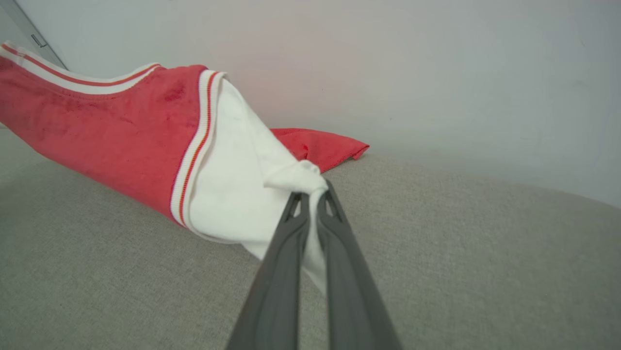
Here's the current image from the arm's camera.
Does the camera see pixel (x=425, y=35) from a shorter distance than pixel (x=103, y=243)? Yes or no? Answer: No
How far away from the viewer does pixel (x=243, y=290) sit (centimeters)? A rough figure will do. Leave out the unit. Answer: 20
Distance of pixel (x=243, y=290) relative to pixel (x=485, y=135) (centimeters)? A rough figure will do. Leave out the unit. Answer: 43
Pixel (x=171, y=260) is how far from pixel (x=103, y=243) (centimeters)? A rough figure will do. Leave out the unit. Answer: 9
